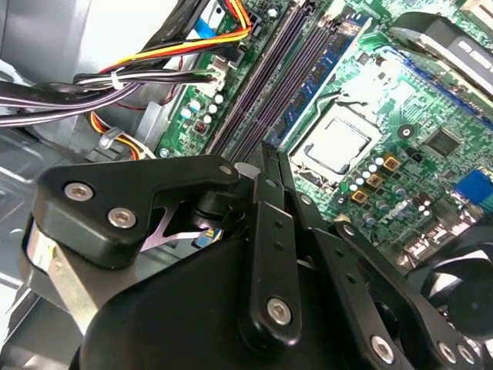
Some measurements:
**Someone facing the camera is told to glance toward the motherboard at [370, 90]. With 12 o'clock straight ahead, should they glance nearer 3 o'clock or 9 o'clock?**
9 o'clock

**To hold on to the part of the motherboard at [370, 90] with a single half-width crop, which side should I cut away, left or right?**
left

